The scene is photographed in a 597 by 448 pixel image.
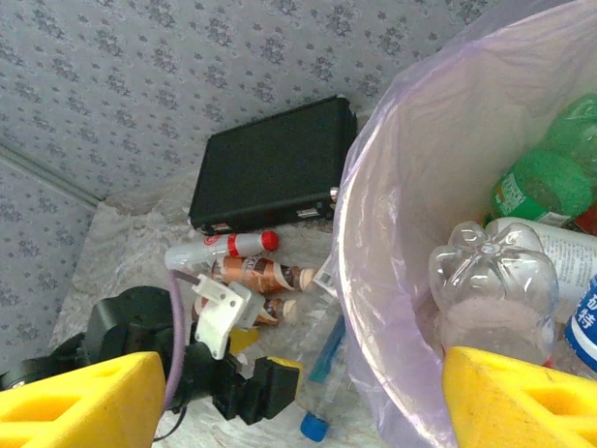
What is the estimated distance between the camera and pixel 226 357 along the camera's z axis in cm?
38.9

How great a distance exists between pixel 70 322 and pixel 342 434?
65.7 centimetres

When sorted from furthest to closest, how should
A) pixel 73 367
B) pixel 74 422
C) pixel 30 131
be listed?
pixel 30 131 > pixel 73 367 > pixel 74 422

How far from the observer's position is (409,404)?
6.42 inches

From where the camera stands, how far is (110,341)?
0.957 ft

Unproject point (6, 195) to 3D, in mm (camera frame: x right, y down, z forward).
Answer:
(-652, -63, 836)

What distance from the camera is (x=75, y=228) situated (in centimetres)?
96.6

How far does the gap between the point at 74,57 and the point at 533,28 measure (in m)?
0.680

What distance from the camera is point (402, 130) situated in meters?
0.259

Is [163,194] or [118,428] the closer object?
[118,428]

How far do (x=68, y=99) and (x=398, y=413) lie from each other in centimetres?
79.9

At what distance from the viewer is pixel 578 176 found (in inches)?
10.64

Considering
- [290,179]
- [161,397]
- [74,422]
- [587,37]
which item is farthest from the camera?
[290,179]

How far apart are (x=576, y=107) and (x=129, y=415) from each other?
32.3 cm

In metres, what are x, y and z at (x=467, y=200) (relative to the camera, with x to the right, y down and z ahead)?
(0.153, -0.021, 0.340)

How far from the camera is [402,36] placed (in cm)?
56.7

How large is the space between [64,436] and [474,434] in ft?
0.251

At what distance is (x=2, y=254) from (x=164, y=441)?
0.565 metres

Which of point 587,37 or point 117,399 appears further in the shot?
point 587,37

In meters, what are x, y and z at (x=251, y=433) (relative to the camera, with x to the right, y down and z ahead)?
(-0.064, 0.283, 0.504)

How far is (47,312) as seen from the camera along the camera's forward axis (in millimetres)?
867

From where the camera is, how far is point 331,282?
19.15 inches

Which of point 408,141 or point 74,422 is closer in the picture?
point 74,422
